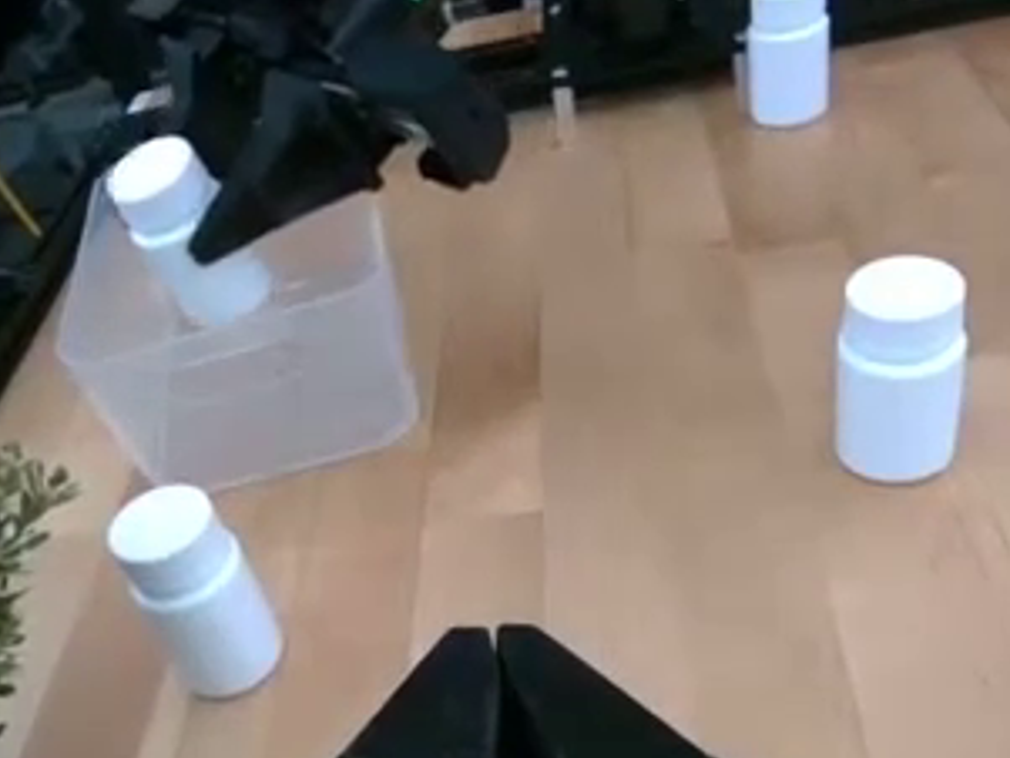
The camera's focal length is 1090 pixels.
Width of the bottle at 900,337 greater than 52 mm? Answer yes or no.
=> no
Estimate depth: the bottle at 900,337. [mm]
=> 342 mm
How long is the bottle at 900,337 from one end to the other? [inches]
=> 3.0 in
